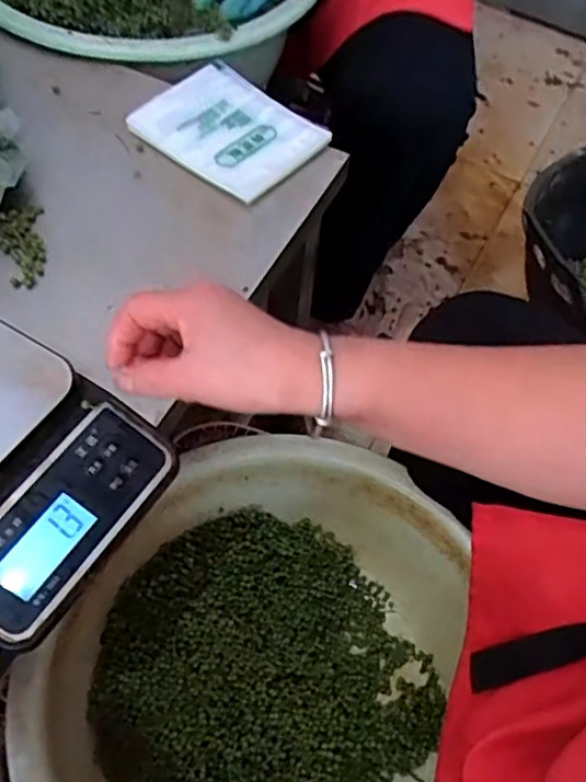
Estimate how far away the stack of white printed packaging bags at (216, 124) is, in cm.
57.6
